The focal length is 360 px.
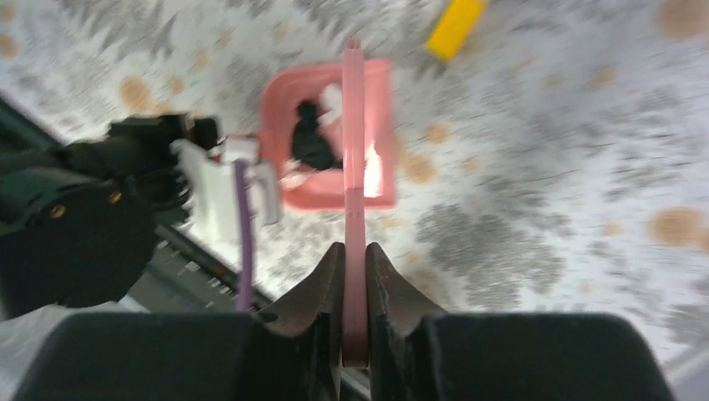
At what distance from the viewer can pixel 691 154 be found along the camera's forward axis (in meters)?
0.309

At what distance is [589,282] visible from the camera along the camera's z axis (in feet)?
1.193

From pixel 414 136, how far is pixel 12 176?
0.292 metres

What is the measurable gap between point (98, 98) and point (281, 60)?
0.236 m

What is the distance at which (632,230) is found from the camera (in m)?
0.339

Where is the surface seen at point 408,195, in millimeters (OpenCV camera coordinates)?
(52, -10, 375)

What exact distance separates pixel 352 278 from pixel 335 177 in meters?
0.291

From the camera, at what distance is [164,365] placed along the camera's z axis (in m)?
0.030

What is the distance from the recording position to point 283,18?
1.136 ft

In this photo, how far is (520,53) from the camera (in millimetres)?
313

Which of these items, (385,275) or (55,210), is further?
(55,210)

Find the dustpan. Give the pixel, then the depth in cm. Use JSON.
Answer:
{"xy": [288, 180], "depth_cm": 39.8}

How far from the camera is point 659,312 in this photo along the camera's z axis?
0.357 metres

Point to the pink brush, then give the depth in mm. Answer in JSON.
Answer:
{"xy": [354, 125], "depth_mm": 157}

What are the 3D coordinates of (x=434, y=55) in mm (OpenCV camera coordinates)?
(70, -136, 328)

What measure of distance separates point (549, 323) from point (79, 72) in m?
0.537

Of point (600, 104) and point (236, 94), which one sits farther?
point (236, 94)

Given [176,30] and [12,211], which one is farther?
[176,30]

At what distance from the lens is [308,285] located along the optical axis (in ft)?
0.314
